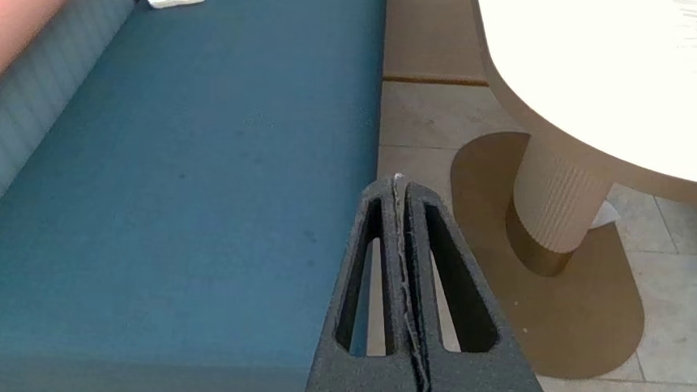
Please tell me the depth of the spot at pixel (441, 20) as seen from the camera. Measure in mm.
about 1597 millimetres
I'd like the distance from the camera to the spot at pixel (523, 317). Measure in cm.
about 112.5 centimetres
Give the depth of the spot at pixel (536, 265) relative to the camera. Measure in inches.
about 46.6 inches
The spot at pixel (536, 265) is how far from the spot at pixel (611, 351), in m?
about 0.230 metres
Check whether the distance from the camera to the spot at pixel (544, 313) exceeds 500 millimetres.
yep
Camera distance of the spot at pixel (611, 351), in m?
about 1.082 metres
